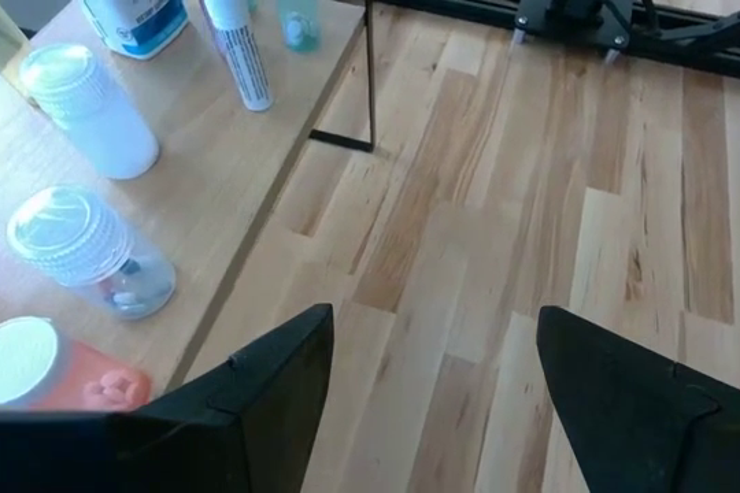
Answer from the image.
To put the bottle at 80,96 at the image centre by sliding the object itself, should it move right or left?

right

A graduated filter darkens the photo progressively toward its bottom edge. Which of the white cap at 10,360 or the bottle at 80,96 gets darkened more?

the white cap

